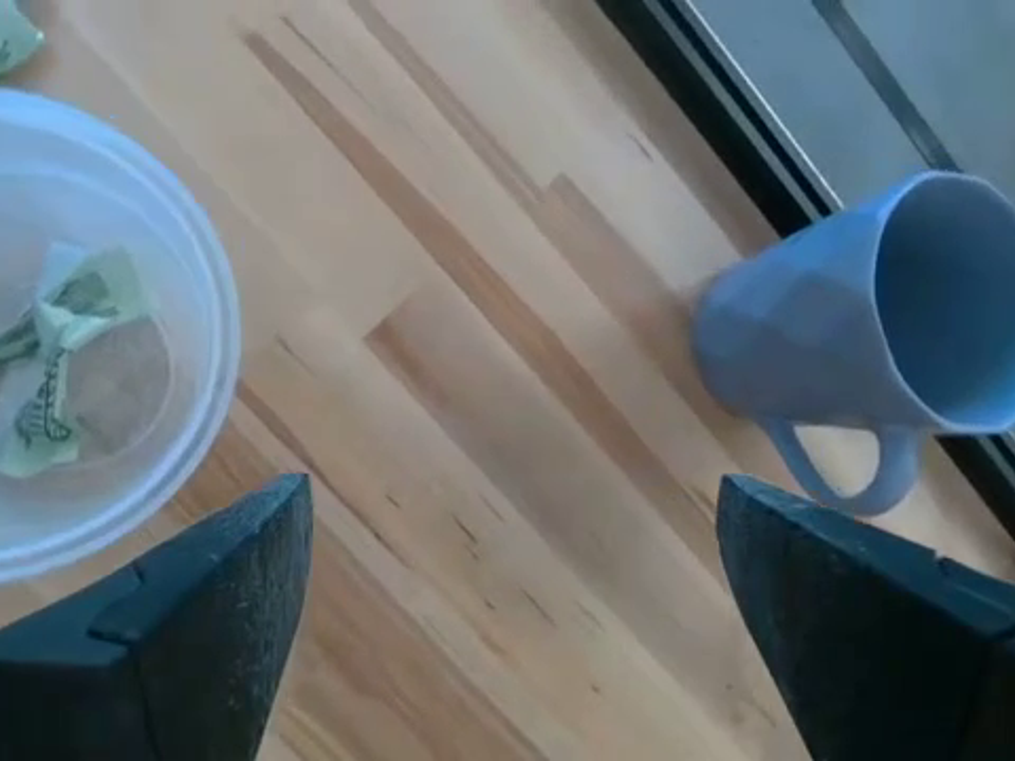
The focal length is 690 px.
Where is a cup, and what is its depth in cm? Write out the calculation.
Position in the image: (878, 328)
Opposite edges: (814, 224), (953, 431)
Size in the image = √((953 - 814)² + (431 - 224)²) = 249 px
True size ≈ 8.3 cm
Depth = focal length × true size / size in the image = 690 × 8.3 / 249 = 23.0 cm
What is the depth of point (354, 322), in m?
0.26
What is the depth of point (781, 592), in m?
0.09
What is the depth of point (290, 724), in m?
0.24
